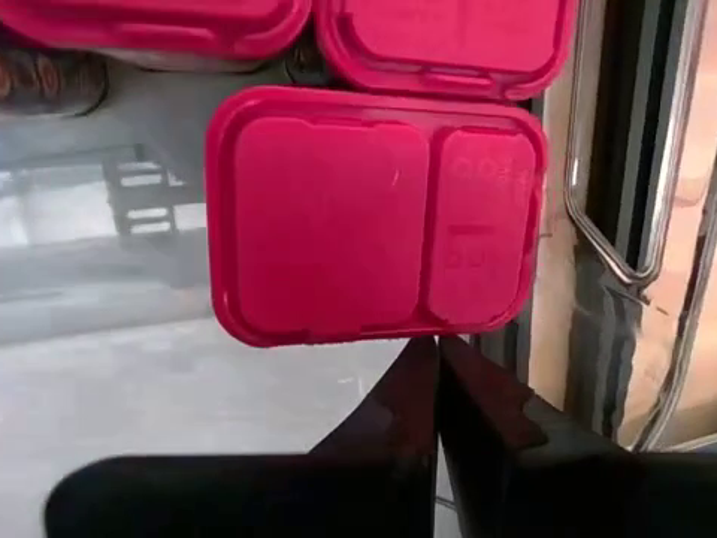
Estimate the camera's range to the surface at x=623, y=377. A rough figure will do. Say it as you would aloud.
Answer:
two hundred twenty-one millimetres
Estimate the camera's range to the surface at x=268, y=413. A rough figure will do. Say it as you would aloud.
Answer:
two hundred millimetres
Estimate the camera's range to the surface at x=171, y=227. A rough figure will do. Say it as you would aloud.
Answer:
one hundred seventy millimetres
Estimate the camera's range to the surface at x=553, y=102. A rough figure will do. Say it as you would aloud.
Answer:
one hundred seventy-nine millimetres
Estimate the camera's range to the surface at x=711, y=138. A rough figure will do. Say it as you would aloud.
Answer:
one hundred ninety-seven millimetres
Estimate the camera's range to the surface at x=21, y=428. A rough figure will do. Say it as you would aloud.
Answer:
one hundred seventy-nine millimetres
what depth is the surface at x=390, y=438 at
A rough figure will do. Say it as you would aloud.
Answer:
sixty-one millimetres
